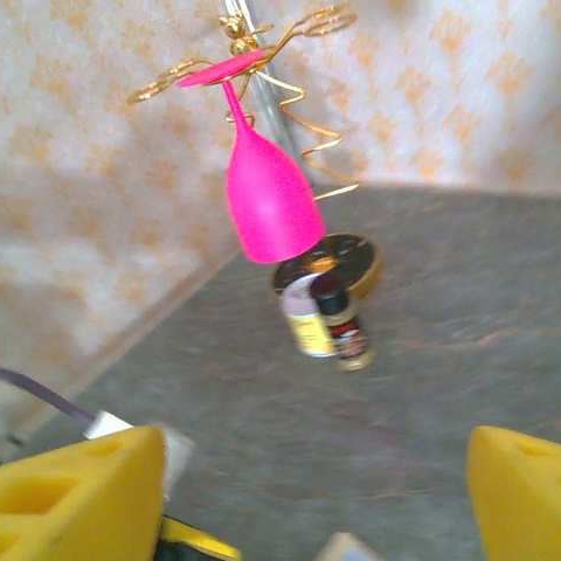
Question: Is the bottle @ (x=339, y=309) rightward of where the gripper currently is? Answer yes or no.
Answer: yes

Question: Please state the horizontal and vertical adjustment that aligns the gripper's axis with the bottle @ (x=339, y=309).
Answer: 21 mm to the right / 147 mm down

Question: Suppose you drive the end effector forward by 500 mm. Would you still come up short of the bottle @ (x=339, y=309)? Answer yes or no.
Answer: no

